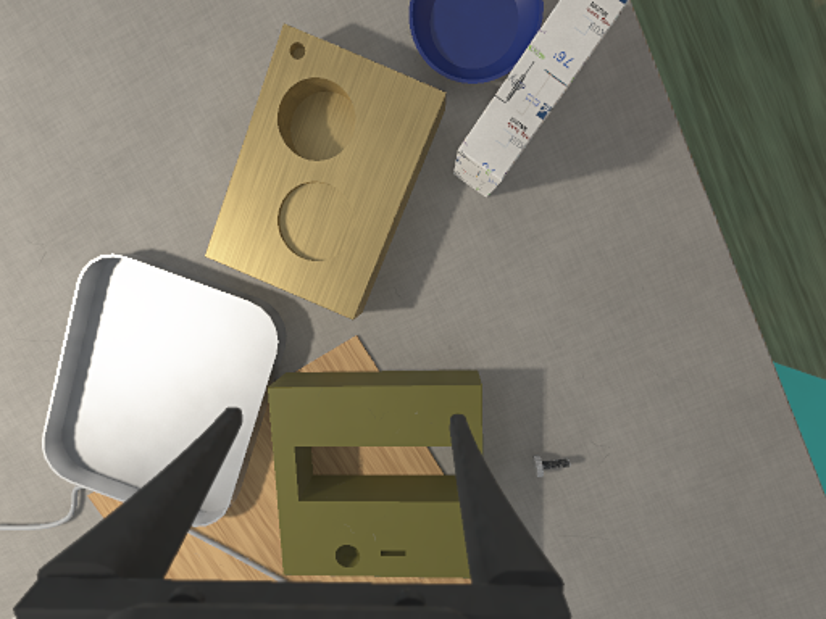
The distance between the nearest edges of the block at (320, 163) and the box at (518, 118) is 21 millimetres.
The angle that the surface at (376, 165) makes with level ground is 0 deg.
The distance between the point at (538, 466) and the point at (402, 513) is 96 millimetres.
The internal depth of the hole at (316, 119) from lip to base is 23 millimetres.
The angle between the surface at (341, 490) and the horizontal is 90 deg.
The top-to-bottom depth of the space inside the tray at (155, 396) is 15 millimetres.
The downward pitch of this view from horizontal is 81 deg.
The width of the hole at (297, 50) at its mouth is 9 millimetres.
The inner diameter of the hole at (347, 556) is 17 millimetres.
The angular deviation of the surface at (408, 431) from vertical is 90 deg.
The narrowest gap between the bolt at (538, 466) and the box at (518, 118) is 179 millimetres.
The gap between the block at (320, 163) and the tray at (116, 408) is 19 millimetres.
